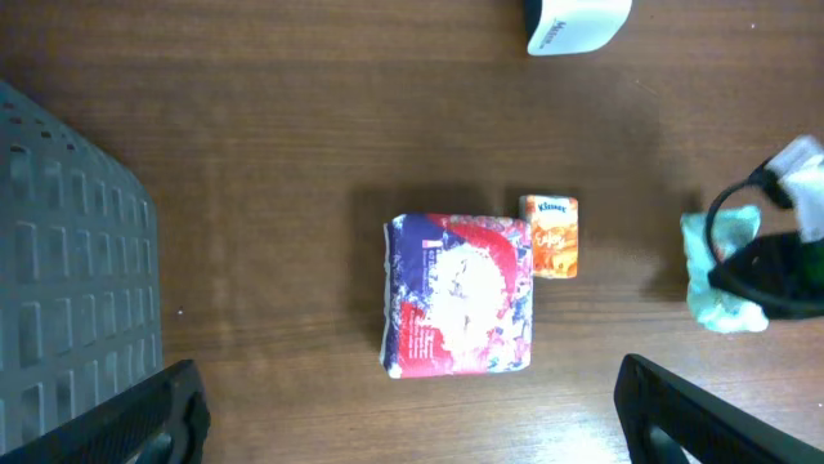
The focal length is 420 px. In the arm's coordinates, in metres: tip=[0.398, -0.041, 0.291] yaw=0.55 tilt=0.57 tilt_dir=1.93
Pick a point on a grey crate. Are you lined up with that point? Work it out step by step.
Grey crate: at (81, 348)
Where the gripper would land: (371, 302)
Error right in the picture ≈ -0.164 m
Error up in the picture ≈ -0.018 m
Picture right, in the arm's axes = (cos(yaw), sin(yaw)) = (cos(0.55), sin(0.55)) = (0.853, 0.523)
Picture up, in the arm's axes = (-sin(yaw), cos(yaw)) = (-0.523, 0.853)
Move = error right * picture right + error up * picture up = -0.164 * (0.853, 0.523) + (-0.018) * (-0.523, 0.853) = (-0.130, -0.101) m
Goal = tip + move = (0.398, -0.041) + (-0.130, -0.101) = (0.268, -0.142) m
Length of the move = sqrt((-0.130)^2 + (-0.101)^2) = 0.165 m
Lined up (within 0.02 m)? 0.165 >= 0.02, so no
